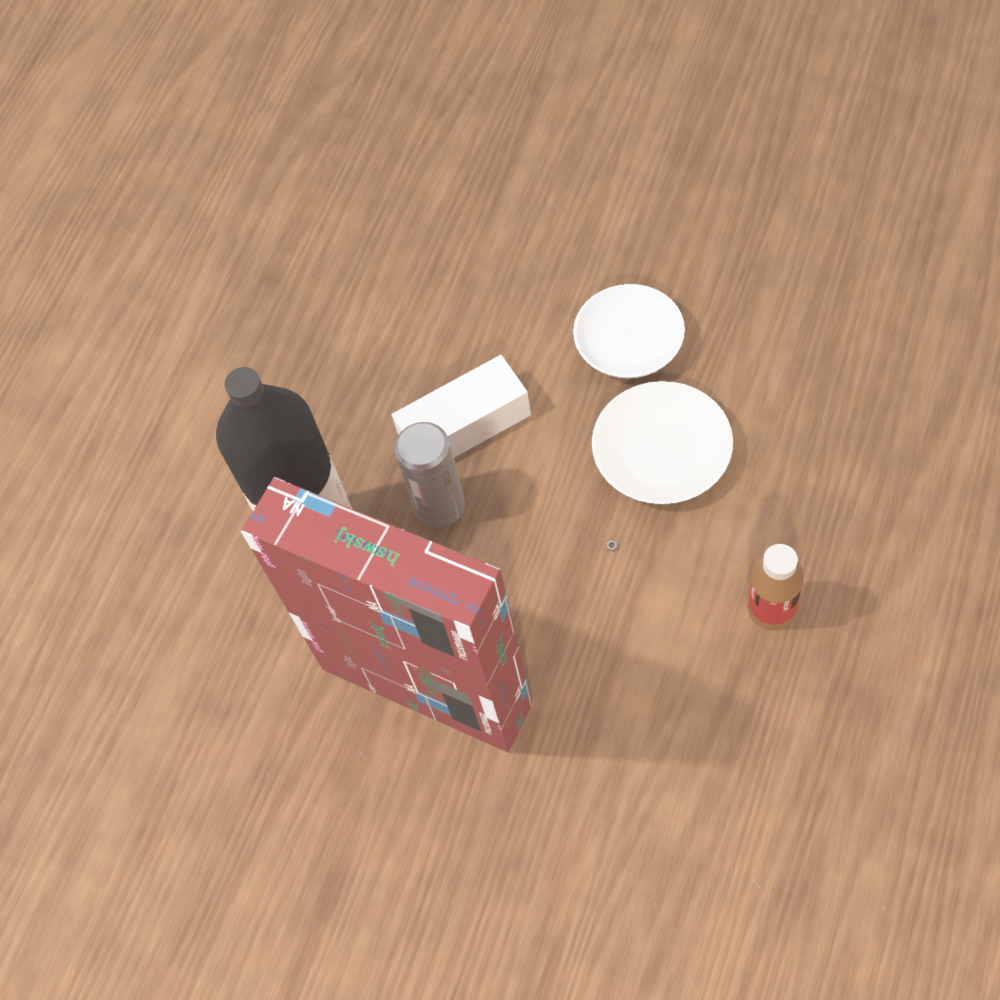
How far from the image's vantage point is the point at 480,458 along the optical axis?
4.987 feet

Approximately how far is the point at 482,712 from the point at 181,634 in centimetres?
35.5

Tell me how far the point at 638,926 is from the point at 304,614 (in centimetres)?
40.5

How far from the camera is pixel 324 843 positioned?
1.350m

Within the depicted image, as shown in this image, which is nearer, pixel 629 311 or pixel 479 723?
pixel 479 723

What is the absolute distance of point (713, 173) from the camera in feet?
5.445

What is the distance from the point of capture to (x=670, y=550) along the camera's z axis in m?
1.451

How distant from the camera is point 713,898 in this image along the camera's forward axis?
129.3 centimetres

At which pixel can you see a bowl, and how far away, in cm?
[628,331], 156.9 cm

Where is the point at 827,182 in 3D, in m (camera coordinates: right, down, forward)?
(0.370, -0.358, 1.638)

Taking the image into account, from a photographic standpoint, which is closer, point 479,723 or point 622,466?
point 479,723

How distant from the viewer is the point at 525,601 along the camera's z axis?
1441mm

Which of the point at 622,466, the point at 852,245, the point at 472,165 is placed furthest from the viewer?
the point at 472,165

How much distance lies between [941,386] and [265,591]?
72.8 centimetres

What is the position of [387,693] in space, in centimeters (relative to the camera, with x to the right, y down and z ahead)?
(-10.8, 18.5, 138.9)

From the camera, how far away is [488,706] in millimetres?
1261

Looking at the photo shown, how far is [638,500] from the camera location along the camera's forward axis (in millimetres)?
1480

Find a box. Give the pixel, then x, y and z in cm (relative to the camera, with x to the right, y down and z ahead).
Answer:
[395,612], at (-8.3, 8.9, 114.7)

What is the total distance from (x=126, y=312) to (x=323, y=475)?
45.5 cm
